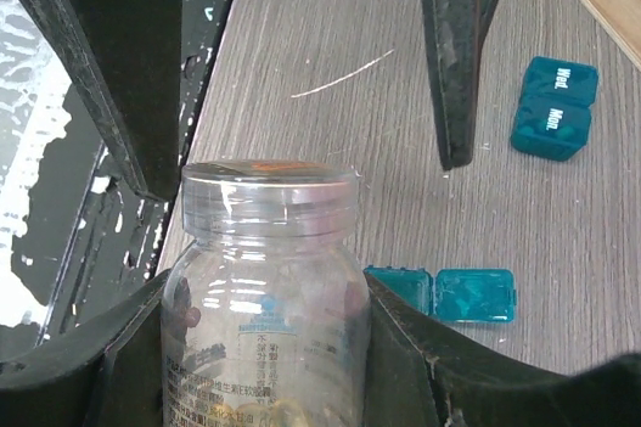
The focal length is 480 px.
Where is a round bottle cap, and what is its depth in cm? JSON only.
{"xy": [253, 200], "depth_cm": 9.3}
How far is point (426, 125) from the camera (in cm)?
31.6
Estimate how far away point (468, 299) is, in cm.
25.4
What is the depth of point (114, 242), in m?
0.319
